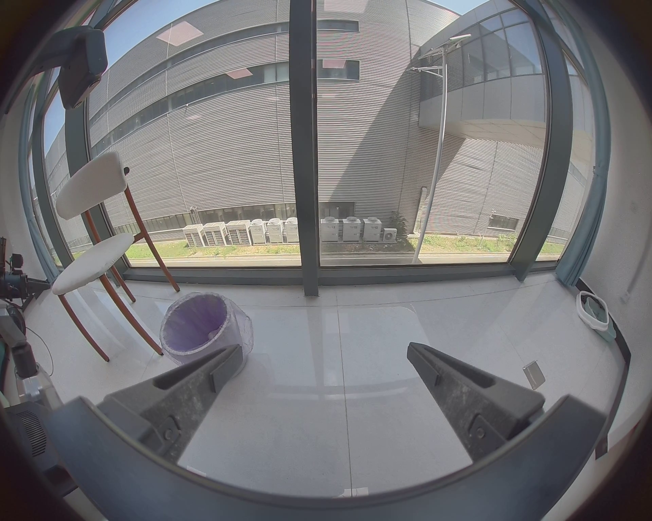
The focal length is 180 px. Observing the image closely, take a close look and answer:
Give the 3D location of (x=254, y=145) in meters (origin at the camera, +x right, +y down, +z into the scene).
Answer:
(-0.277, -0.460, 0.596)

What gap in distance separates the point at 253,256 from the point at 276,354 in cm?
51.9

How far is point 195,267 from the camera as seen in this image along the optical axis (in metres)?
0.923

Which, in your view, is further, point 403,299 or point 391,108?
point 403,299

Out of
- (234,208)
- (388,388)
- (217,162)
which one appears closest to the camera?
(388,388)

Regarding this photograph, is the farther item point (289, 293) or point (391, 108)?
point (289, 293)

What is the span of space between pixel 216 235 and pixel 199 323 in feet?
1.588

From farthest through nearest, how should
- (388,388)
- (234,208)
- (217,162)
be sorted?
1. (234,208)
2. (217,162)
3. (388,388)

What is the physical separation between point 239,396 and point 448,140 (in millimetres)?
1252

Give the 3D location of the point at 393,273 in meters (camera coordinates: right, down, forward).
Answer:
(0.365, 0.063, 0.882)

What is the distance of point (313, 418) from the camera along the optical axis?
406 mm

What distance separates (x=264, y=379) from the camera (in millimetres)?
502

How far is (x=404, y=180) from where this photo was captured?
0.664 meters

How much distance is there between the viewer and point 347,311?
2.460 feet

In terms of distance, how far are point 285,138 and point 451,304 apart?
1058 millimetres

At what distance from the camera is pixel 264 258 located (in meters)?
0.900

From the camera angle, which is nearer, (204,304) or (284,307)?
(204,304)

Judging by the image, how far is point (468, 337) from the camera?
590 mm

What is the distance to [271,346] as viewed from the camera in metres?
0.609

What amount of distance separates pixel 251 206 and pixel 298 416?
818mm

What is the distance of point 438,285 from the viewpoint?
86.0cm

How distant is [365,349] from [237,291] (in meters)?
0.662

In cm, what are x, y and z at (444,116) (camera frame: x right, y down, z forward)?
(43.8, -52.5, 44.5)
